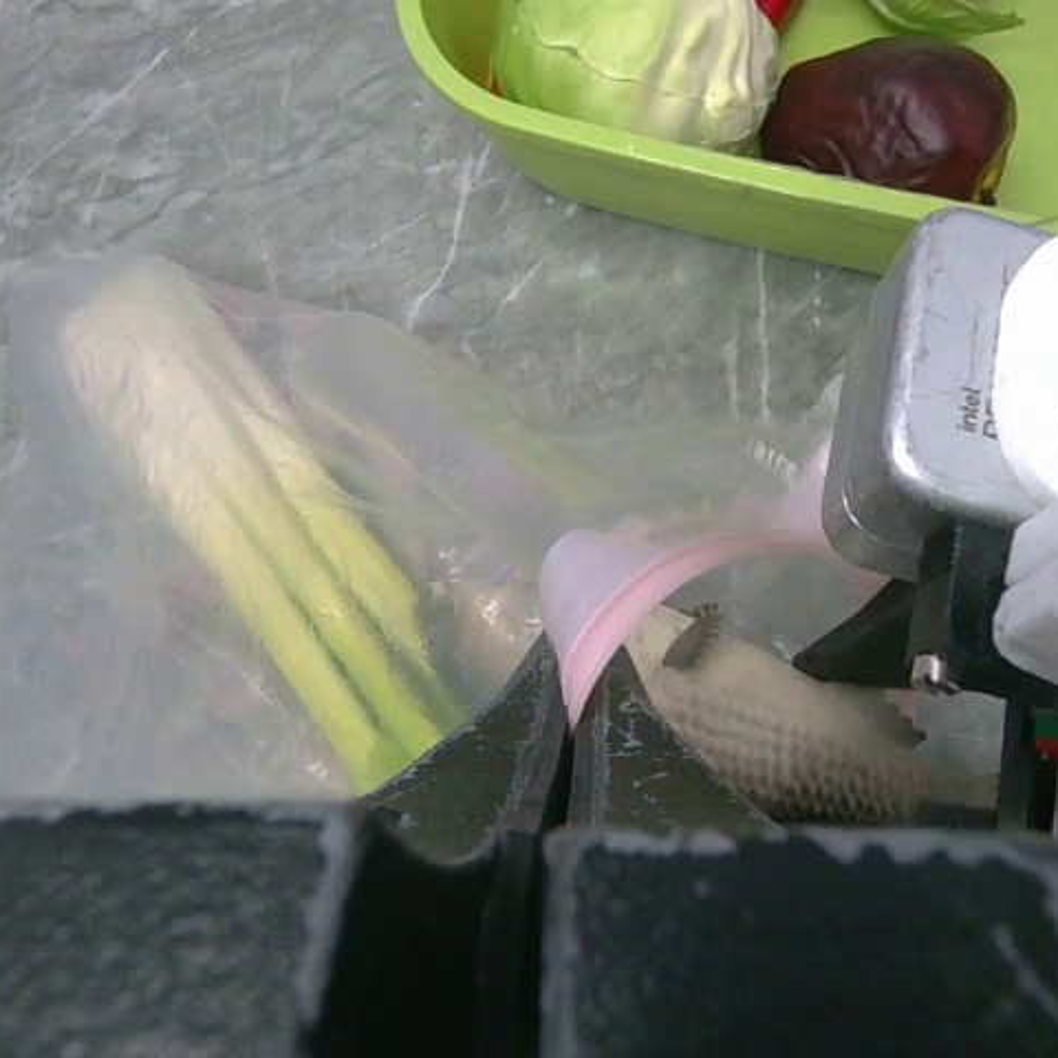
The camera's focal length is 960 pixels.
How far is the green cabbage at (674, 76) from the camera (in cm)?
32.9
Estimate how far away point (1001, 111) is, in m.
0.318
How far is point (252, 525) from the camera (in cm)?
33.7
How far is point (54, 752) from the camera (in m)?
0.343
